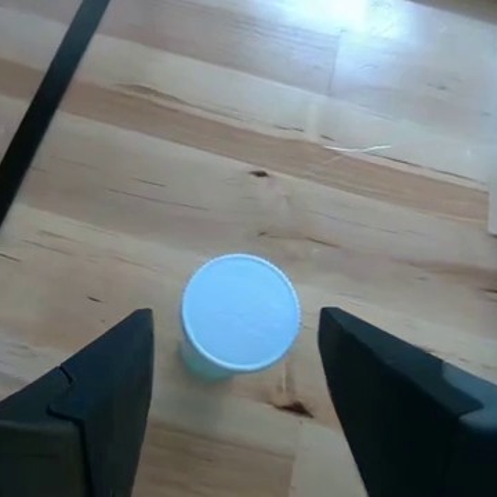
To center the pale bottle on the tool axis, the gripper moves 0.3 centimeters to the left and 0.8 centimeters up.
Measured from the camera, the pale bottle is 9.8 centimeters away.
